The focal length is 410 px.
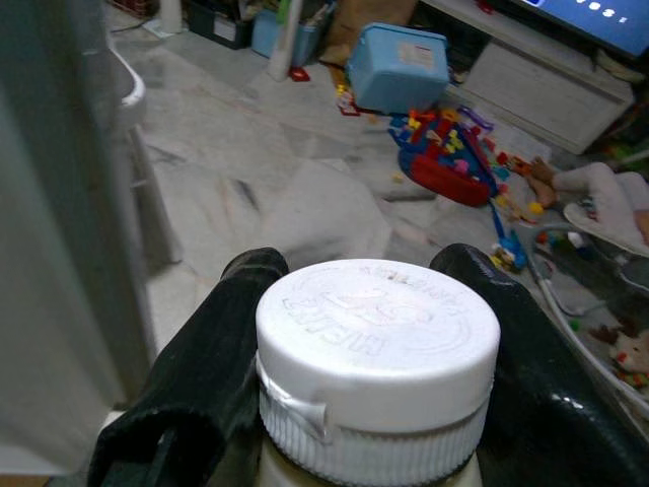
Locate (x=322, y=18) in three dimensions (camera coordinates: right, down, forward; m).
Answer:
(-0.005, -0.736, 1.360)

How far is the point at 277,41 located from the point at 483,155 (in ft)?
2.53

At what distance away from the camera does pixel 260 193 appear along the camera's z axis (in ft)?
3.42

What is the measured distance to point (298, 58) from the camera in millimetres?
1390

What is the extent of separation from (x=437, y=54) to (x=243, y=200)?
0.79m

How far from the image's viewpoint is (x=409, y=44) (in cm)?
126.5

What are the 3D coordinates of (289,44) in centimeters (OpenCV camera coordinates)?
(-11.0, -61.0, 127.7)

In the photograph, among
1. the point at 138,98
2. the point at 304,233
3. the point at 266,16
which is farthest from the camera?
the point at 266,16

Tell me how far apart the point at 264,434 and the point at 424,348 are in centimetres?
2.8

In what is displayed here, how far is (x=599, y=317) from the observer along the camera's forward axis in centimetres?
113.2

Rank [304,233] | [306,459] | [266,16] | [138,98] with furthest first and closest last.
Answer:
[266,16] → [304,233] → [138,98] → [306,459]

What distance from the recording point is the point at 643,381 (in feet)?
3.30

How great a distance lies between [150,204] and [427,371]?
85.1 centimetres

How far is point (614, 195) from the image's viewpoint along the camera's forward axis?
1.07 m

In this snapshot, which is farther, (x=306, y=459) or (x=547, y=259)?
(x=547, y=259)

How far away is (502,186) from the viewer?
136.8 centimetres

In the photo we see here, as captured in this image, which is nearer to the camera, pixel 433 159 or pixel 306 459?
pixel 306 459

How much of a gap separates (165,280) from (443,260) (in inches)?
32.94

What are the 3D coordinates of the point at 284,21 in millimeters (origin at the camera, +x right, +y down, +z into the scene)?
(-120, -648, 1214)

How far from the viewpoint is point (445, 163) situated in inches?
51.21

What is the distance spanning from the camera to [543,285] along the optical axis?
1.12 metres

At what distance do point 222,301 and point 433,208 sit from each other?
1.18 m

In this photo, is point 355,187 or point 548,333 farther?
point 355,187
